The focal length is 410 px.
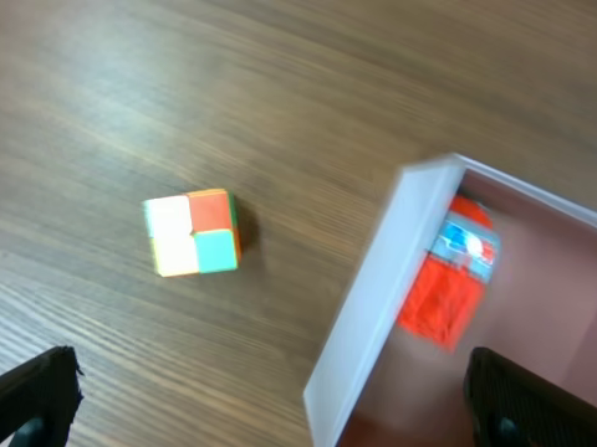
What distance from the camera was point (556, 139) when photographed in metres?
0.32

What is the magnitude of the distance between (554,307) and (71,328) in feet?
1.24

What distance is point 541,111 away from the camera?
1.050ft

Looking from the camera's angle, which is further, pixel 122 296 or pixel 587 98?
pixel 587 98

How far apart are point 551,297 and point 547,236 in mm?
50

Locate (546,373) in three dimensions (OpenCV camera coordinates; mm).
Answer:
(197, 120, 331)

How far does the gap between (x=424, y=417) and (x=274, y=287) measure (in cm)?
16.1

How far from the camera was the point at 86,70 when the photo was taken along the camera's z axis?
29.0 cm

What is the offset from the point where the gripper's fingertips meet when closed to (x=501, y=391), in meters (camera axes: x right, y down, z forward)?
(0.047, 0.000, -0.012)

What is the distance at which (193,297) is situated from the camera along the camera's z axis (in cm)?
30.6

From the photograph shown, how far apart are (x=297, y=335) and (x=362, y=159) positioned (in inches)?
5.70

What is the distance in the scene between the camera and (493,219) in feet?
1.04

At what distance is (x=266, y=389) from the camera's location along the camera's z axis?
0.32 metres

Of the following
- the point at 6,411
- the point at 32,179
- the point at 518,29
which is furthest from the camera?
the point at 518,29

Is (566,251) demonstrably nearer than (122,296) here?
No

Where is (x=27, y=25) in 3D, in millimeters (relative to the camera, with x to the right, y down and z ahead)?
(-200, -147, 285)

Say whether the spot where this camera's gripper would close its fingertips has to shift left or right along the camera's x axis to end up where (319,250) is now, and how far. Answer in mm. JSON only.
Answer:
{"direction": "right", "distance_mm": 22}

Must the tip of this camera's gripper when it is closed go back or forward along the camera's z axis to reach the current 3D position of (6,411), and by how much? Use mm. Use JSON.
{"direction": "back", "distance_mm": 28}

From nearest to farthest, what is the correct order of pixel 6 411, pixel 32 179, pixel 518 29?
pixel 6 411
pixel 32 179
pixel 518 29

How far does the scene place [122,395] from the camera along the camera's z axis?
306 millimetres

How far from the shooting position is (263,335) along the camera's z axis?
1.025 ft

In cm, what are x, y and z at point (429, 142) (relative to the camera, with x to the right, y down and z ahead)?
(10.0, -6.2, 31.4)

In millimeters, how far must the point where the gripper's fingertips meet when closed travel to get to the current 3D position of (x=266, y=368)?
234

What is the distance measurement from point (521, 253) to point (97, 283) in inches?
12.90

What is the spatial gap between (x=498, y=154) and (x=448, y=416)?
21.1 cm

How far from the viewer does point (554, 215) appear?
260mm

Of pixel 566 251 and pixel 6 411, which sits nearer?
pixel 6 411
